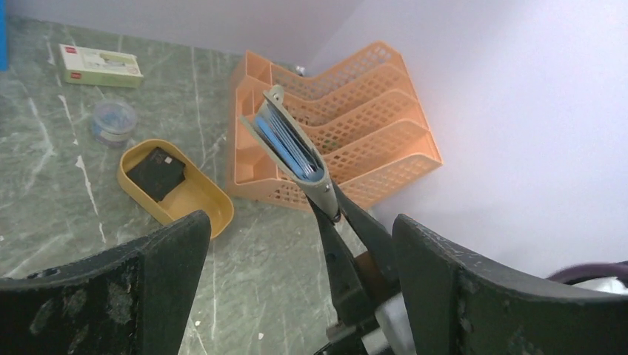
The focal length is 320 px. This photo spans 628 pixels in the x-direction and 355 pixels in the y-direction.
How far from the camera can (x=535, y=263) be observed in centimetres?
67.8

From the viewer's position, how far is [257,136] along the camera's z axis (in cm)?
20.0

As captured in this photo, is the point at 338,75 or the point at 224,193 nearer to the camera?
the point at 224,193

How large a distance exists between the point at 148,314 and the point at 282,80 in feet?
2.39

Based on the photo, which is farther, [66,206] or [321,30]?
[321,30]

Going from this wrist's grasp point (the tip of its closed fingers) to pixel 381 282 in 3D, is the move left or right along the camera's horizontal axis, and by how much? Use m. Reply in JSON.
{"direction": "right", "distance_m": 0.049}

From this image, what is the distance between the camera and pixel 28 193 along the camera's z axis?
1.374 feet

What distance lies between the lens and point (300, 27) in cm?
84.9

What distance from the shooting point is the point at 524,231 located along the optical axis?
0.66 metres

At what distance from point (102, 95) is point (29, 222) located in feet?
0.81

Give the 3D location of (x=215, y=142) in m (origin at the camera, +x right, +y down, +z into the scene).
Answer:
(-0.198, -0.076, 0.651)

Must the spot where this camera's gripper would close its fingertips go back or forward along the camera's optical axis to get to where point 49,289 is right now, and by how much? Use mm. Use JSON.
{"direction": "back", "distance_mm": 90}

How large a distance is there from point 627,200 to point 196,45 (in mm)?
910

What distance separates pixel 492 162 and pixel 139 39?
789 millimetres

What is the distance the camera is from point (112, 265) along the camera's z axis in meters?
0.08

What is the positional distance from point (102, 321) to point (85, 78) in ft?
1.95

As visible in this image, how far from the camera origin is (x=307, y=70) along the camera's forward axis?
3.332 ft

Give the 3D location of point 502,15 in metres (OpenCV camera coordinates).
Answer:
(0.381, -0.331, 0.636)

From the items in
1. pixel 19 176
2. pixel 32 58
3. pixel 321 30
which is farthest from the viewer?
pixel 321 30

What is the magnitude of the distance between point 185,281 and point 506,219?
2.391 feet

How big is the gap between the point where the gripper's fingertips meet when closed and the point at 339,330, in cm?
9.5

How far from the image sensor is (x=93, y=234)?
17.40 inches

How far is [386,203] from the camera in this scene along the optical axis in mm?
877

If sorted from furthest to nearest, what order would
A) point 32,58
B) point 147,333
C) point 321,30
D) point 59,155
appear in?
point 321,30 → point 32,58 → point 59,155 → point 147,333

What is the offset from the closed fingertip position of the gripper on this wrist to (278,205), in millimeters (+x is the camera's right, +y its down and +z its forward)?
(-67, 36, 521)

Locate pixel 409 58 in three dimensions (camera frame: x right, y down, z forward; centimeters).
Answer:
(23.9, -30.0, 78.5)
